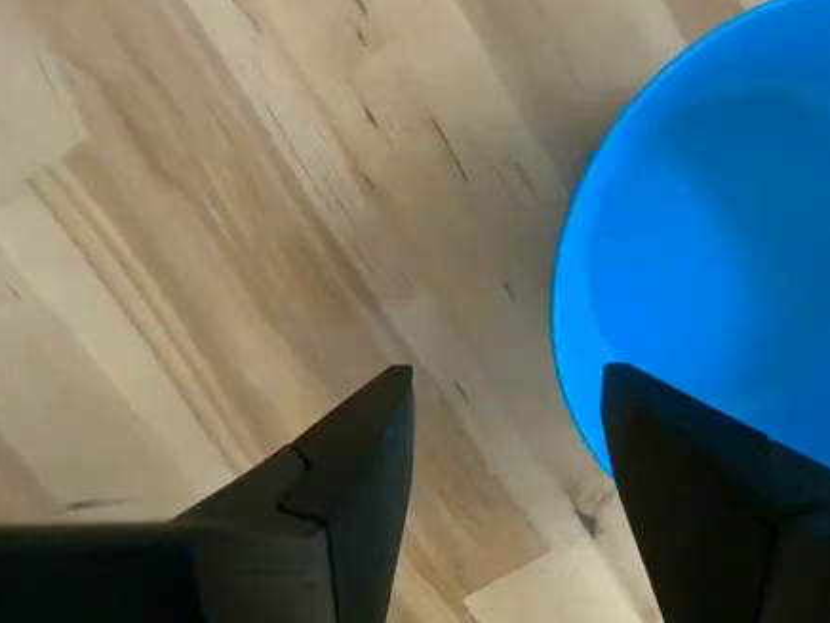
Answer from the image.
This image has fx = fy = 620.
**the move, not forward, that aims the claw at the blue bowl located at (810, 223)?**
8.6 cm right / 1.1 cm up

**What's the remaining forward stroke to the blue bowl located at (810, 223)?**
about 6.9 cm

